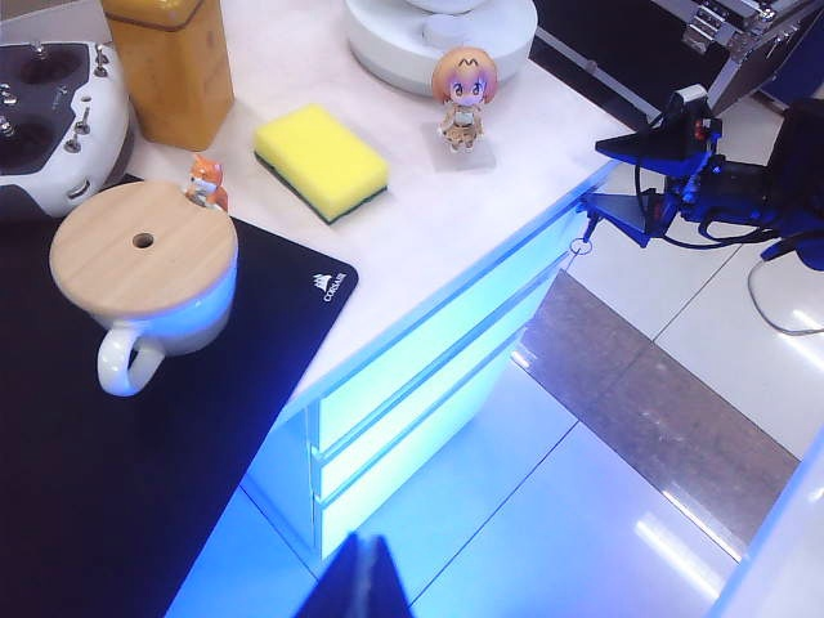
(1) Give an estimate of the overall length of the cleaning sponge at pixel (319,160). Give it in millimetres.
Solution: 106 millimetres
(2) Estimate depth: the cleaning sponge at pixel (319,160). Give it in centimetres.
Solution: 48.5 centimetres
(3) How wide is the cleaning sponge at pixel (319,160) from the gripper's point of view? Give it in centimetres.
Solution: 7.4 centimetres
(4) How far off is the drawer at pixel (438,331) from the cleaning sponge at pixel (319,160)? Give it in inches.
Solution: 7.4 inches
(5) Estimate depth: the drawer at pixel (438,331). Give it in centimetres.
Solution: 55.4 centimetres
